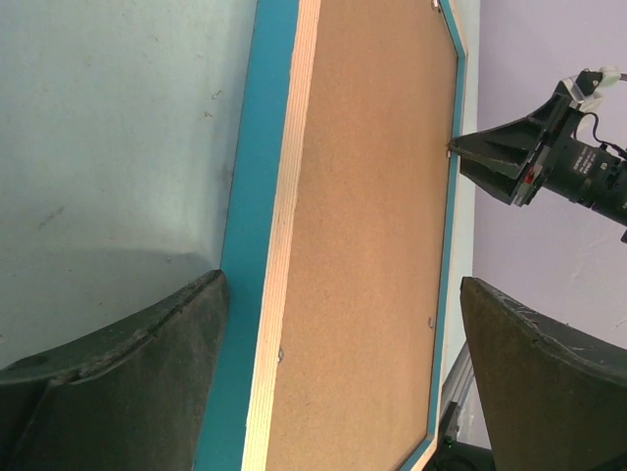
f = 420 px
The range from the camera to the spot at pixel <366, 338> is 10.2 inches.
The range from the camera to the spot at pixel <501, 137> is 16.1 inches.
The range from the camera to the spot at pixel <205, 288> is 5.0 inches.
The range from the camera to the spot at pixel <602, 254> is 25.1 inches.
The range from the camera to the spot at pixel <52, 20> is 4.1 inches.
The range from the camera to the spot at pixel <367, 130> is 10.0 inches.
